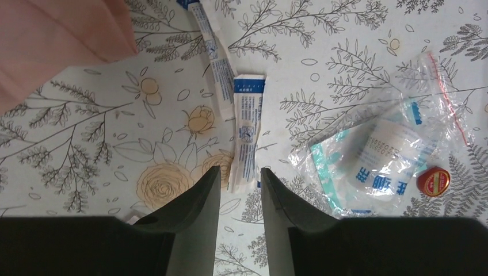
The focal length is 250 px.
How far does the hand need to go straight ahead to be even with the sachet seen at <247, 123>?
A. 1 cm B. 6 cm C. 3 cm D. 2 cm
C. 3 cm

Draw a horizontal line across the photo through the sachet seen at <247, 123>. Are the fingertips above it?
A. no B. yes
A. no

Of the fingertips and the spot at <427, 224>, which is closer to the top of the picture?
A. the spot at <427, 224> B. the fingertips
B. the fingertips

